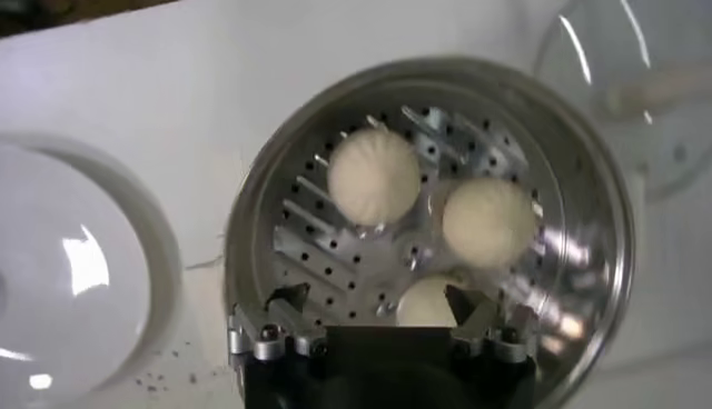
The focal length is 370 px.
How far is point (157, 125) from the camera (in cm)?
42.9
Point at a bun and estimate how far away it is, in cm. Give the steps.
Location: (375, 176)
Edge pixels: (340, 142), (408, 210)
Size in the image = sqrt((408 - 340)^2 + (210 - 142)^2) = 96 px
Actual size: about 7.7 cm
Distance from the camera = focal length * actual size / size in the image = 370 * 7.7 / 96 = 29.7 cm
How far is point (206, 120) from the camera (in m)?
0.43
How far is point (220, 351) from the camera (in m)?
0.48
